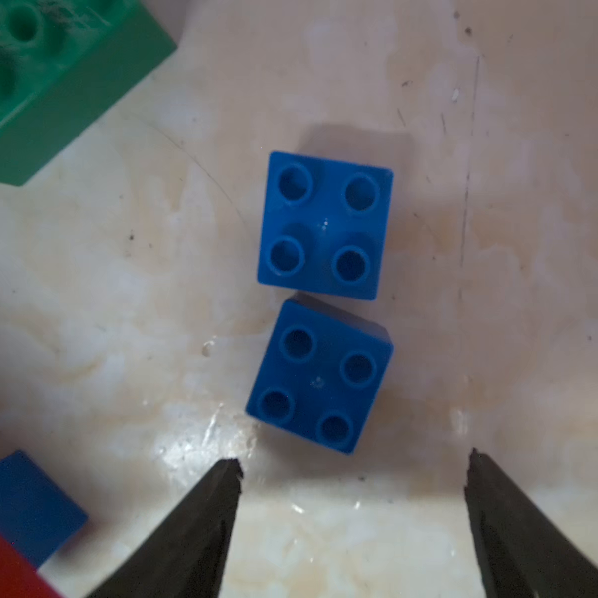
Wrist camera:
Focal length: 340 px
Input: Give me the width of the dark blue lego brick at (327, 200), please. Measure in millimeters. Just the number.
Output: 32
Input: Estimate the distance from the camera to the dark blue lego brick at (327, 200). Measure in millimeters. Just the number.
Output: 86
